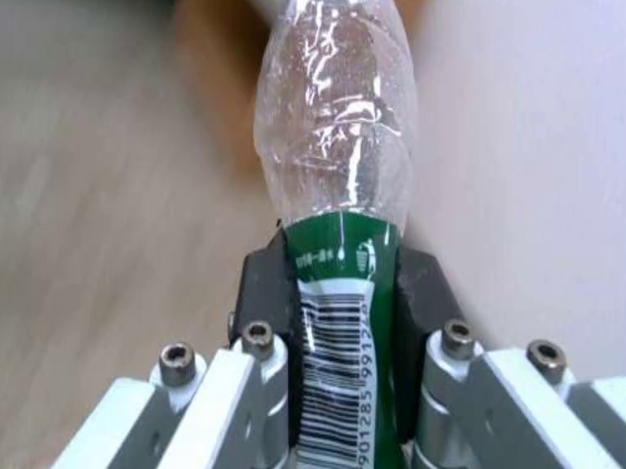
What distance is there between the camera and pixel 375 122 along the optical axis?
0.116m

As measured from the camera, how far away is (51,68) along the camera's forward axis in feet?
2.585

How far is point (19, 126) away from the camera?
73.7cm

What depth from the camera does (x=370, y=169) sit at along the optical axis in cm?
11.3

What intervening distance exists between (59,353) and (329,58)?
1.661 feet

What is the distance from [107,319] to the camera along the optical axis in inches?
20.86

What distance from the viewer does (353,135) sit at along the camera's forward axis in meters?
0.116

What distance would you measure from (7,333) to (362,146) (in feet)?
1.745

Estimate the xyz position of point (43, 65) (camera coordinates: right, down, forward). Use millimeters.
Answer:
(-542, -255, 791)

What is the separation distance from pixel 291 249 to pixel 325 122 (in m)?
0.030

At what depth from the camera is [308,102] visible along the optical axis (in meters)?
0.122

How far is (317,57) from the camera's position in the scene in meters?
0.124

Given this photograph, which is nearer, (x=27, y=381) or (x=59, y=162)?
(x=27, y=381)

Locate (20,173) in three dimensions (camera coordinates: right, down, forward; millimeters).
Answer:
(-505, -79, 672)

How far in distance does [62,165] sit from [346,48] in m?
0.768
